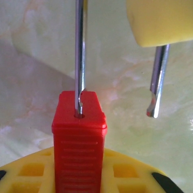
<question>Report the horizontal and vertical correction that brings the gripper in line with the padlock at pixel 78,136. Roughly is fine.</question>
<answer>right by 0 centimetres, up by 3 centimetres</answer>
